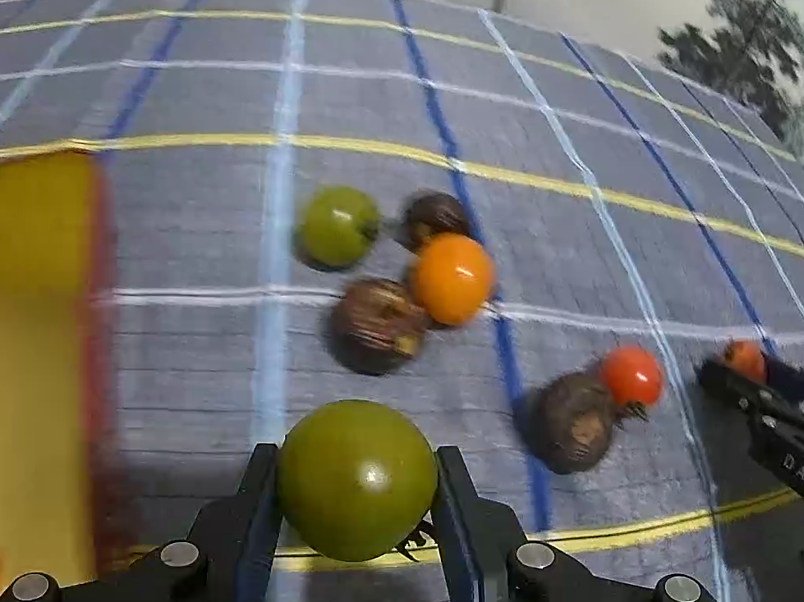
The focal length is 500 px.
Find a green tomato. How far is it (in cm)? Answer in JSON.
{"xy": [356, 479], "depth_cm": 9.7}
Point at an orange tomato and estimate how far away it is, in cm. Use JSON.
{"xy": [452, 277], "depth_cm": 20.3}
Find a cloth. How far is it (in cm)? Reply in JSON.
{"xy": [639, 166], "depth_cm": 34.6}
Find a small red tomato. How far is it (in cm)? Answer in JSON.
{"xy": [630, 375], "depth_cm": 19.4}
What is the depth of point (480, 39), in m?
0.432
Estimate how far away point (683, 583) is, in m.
0.061
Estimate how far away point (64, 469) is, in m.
0.158
